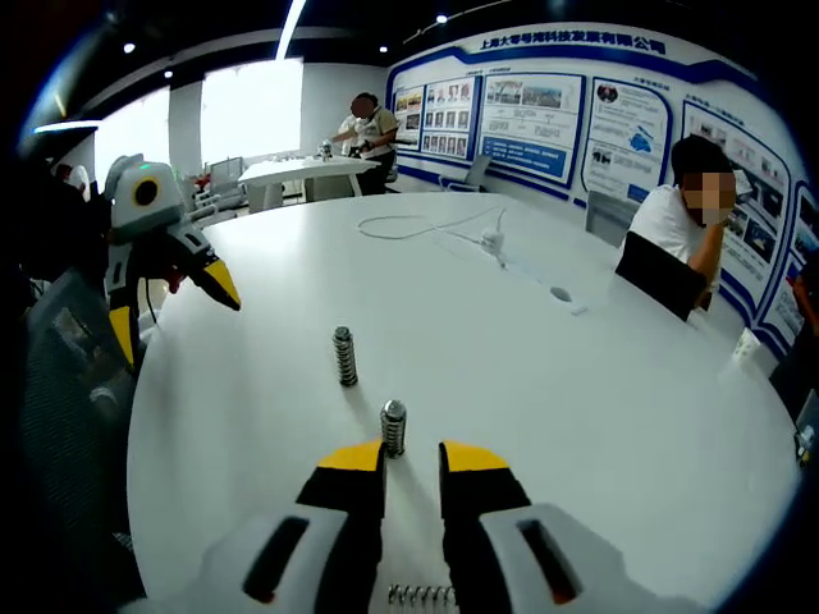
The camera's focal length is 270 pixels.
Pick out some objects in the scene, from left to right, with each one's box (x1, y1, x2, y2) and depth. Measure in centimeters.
white desk: [239, 157, 378, 210]; 169.4 cm
metal spring: [333, 326, 358, 386]; 19.4 cm
white cable: [357, 206, 587, 315]; 46.7 cm
metal spring: [381, 399, 407, 458]; 14.4 cm
blue and white poster: [394, 87, 424, 151]; 316.1 cm
blue and white poster: [421, 77, 476, 160]; 253.7 cm
blue and white poster: [479, 73, 584, 187]; 179.8 cm

